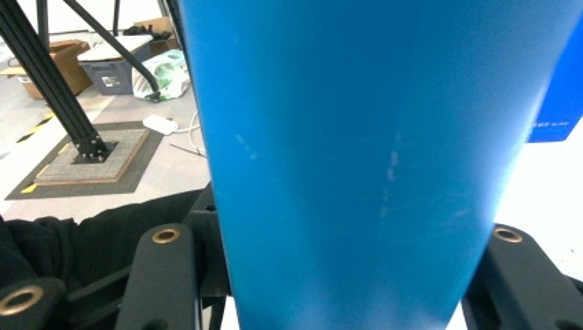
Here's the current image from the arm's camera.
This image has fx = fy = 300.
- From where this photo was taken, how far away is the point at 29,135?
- Estimated at 178.1 cm.
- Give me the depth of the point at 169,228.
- 7.9 cm from the camera.
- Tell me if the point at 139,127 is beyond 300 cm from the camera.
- nope
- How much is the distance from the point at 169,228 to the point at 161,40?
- It comes to 250.1 cm.
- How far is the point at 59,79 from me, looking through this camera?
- 125.6 cm from the camera.
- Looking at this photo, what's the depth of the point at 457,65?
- Somewhere near 3.5 cm.
